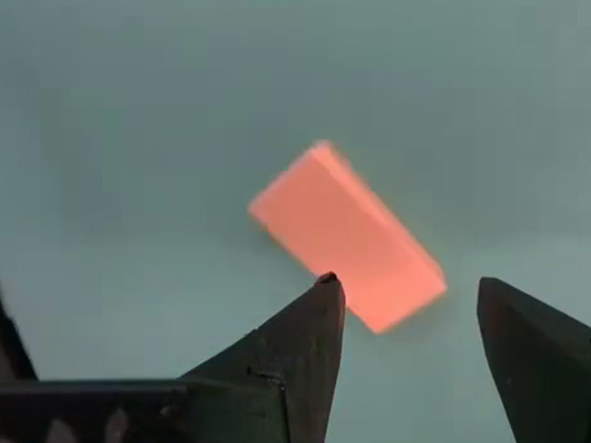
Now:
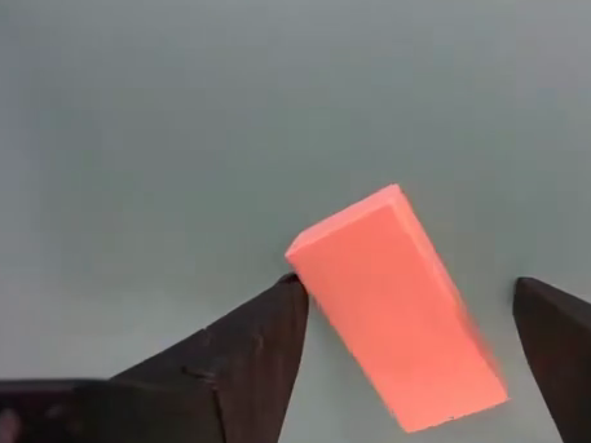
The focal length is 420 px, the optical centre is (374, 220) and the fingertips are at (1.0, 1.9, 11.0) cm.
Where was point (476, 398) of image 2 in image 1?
[418, 291]
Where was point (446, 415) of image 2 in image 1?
[398, 309]
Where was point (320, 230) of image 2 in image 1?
[271, 188]
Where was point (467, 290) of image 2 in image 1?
[401, 213]
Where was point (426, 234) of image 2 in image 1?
[358, 175]
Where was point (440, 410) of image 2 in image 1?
[393, 306]
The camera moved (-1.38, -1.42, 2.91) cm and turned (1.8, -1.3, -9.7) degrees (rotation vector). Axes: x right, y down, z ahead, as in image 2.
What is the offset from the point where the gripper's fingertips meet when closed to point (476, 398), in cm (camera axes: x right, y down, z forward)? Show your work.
In image 1: (418, 291)
Lens distortion: small
With the camera's turn undone = (418, 291) rotated by (-1.8, 1.3, 9.7) degrees = (414, 312)
Parallax in y = 312 - 398 = -86 px
Pixels from centre = 312 - 220 = 92 px
Depth = (focal length · move down - pixels from centre · move ahead) / parallax = (420 · (-1.42) - 92 · 2.91) / (-86) = (-596.4 - 267.72) / (-86) = -864.12 / (-86) = 10.0 cm
Right of the camera = (x - centre x) · depth / focal length = (476 - 374) · 10.0 / 420 = 2.4 cm
Down from the camera = (y - centre y) · depth / focal length = (398 - 220) · 10.0 / 420 = 4.2 cm
Offset = (right, down, depth) - fingertips = (2.4, 4.2, 10.0) - (1.0, 1.9, 11.0) = (1.4, 2.3, -1.0) cm
Between the fingers? no
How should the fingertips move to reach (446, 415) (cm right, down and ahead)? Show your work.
In image 1: (398, 309)
Lens distortion: small
With the camera's turn undone = (398, 309) rotated by (-1.8, 1.3, 9.7) degrees = (391, 327)
Parallax in y = 327 - 415 = -88 px
Pixels from centre = 327 - 220 = 107 px
Depth = (focal length · move down - pixels from centre · move ahead) / parallax = (420 · (-1.42) - 107 · 2.91) / (-88) = (-596.4 - 311.37) / (-88) = -907.77 / (-88) = 10.3 cm
Right of the camera = (x - centre x) · depth / focal length = (446 - 374) · 10.3 / 420 = 1.8 cm
Down from the camera = (y - centre y) · depth / focal length = (415 - 220) · 10.3 / 420 = 4.8 cm
Offset = (right, down, depth) - fingertips = (1.8, 4.8, 10.3) - (1.0, 1.9, 11.0) = (0.8, 2.9, -0.7) cm
Between the fingers? no
